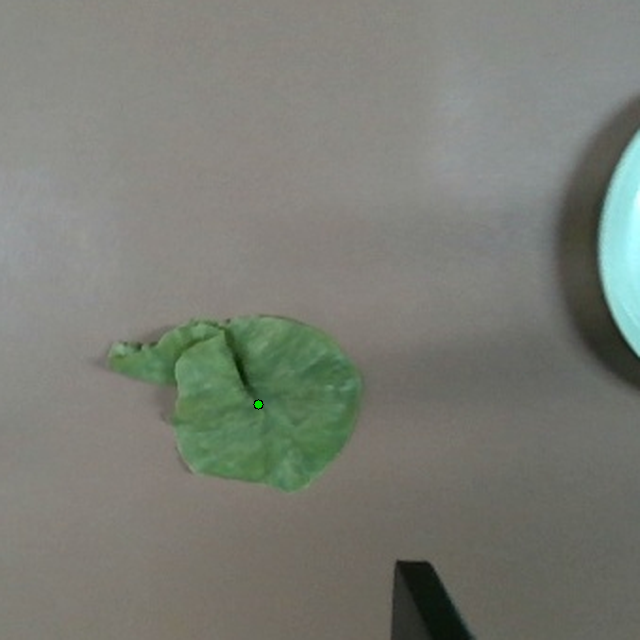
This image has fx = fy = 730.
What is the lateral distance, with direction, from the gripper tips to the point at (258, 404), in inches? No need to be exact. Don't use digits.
one inch right
